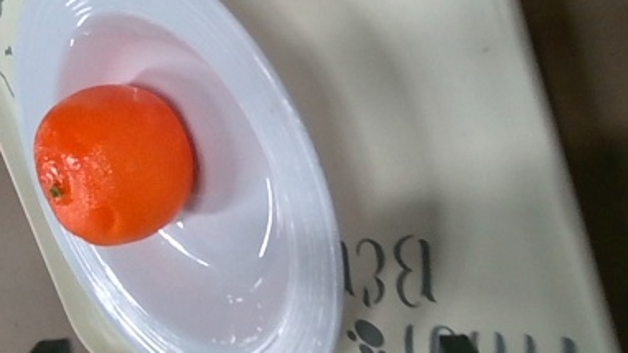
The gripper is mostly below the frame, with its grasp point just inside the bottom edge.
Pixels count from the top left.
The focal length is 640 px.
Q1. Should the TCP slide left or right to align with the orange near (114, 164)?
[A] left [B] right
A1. A

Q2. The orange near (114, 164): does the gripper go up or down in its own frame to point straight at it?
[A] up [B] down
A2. A

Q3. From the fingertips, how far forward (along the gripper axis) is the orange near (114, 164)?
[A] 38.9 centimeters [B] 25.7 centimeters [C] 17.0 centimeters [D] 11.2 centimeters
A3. D

